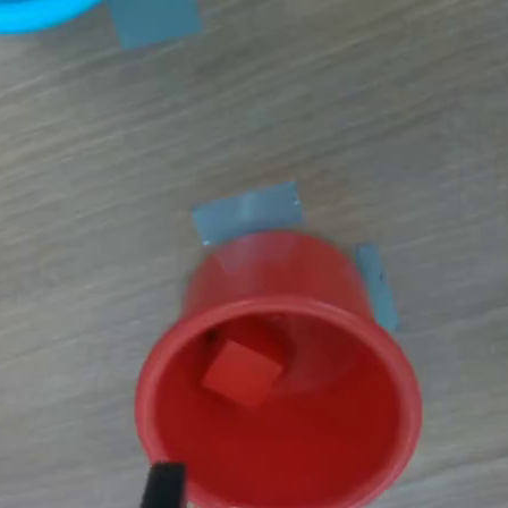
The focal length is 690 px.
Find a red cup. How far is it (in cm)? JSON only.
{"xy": [291, 412], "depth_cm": 29.3}
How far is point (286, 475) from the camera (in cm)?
26.1
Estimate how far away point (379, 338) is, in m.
0.213
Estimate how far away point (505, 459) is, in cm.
32.6
